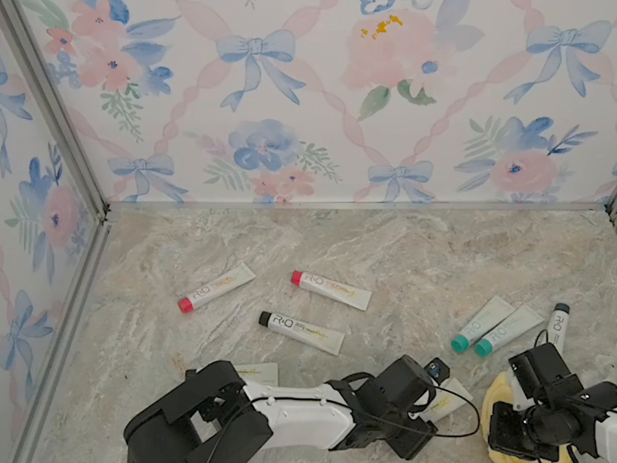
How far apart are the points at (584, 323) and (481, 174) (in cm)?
38.5
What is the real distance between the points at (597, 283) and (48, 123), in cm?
113.7
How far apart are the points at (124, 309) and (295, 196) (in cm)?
45.0
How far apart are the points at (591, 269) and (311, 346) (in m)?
0.606
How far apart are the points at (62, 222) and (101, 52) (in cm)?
36.2
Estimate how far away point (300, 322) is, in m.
1.044
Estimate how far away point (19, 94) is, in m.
0.968
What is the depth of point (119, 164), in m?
1.174
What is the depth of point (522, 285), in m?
1.101
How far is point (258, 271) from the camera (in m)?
1.113
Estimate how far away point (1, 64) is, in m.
0.915
